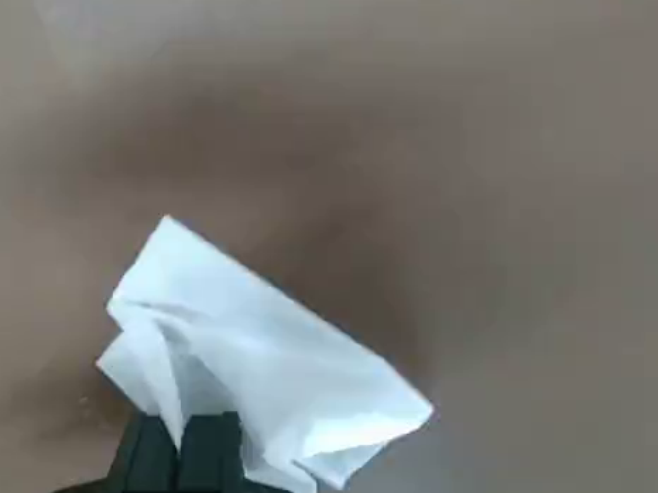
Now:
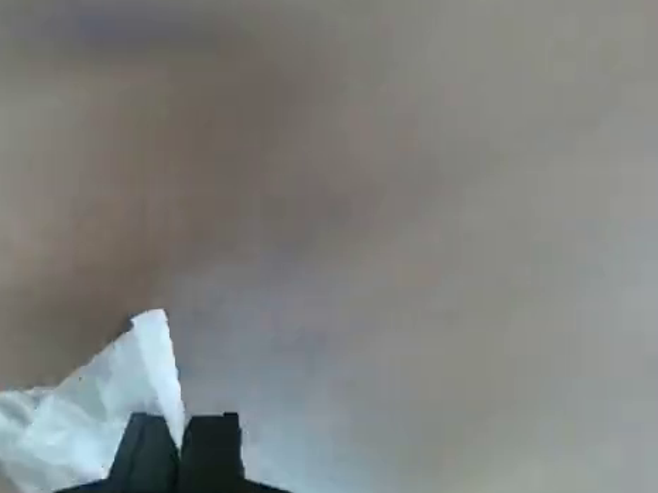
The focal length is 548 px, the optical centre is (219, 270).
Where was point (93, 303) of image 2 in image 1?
[217, 222]
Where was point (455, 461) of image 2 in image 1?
[618, 442]
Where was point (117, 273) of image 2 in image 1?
[243, 187]
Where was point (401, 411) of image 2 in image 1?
[550, 369]
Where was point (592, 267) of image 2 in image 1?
out of view
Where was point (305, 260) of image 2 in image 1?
[438, 172]
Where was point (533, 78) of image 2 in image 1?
out of view
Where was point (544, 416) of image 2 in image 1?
out of view
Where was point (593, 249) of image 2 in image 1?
out of view
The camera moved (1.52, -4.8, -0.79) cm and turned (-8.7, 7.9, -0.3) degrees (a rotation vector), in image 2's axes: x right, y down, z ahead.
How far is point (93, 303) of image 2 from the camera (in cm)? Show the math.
Same point in image 1: (217, 222)
Lens distortion: small
Without the rotation = (217, 222) rotated by (8.7, -7.9, 0.3) degrees = (140, 135)
Disparity in y = 135 - 303 = -168 px
Pixels from centre = 135 - 270 = -135 px
Depth = (focal length · move down - pixels from centre · move ahead) / disparity = (548 · (-4.8) - (-135) · (-0.79)) / (-168) = (-2630.4 - 106.65) / (-168) = -2737.05 / (-168) = 16.3 cm
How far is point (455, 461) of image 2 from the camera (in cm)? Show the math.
Same point in image 1: (618, 442)
Lens distortion: small
Without the rotation = (618, 442) rotated by (8.7, -7.9, 0.3) degrees = (501, 346)
Disparity in y = 346 - 461 = -115 px
Pixels from centre = 346 - 270 = 76 px
Depth = (focal length · move down - pixels from centre · move ahead) / disparity = (548 · (-4.8) - 76 · (-0.79)) / (-115) = (-2630.4 - (-60.04)) / (-115) = -2570.36 / (-115) = 22.4 cm
